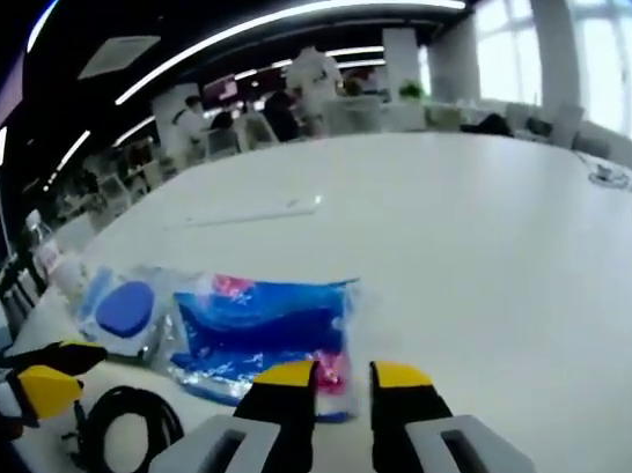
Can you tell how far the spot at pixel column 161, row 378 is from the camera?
13.9 cm
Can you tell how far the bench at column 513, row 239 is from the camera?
19.6 cm
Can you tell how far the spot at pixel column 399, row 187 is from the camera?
34.5 cm
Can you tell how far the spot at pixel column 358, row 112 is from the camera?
186.1 cm
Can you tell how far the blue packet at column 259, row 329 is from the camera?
14.0 cm
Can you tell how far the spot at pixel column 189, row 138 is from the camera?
265.7 cm
